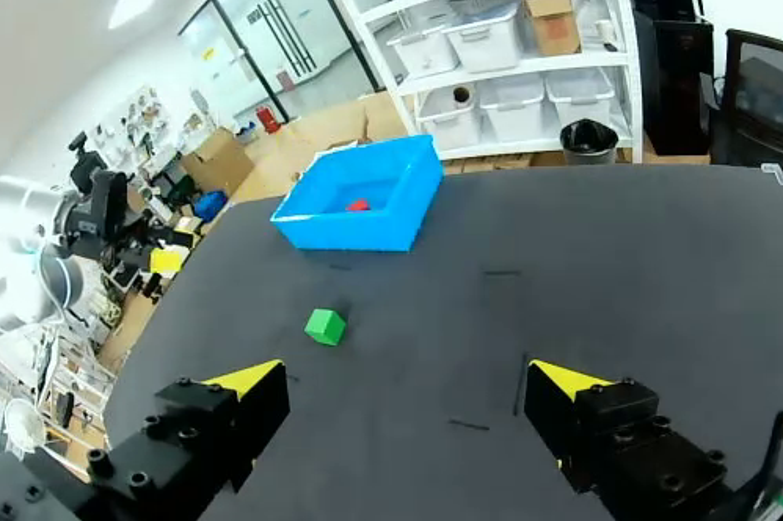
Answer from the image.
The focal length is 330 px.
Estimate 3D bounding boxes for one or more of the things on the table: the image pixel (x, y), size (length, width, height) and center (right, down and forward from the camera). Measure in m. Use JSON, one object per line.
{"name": "green cube", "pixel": [324, 327], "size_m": [0.034, 0.032, 0.027], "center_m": [-0.075, 0.079, 0.371]}

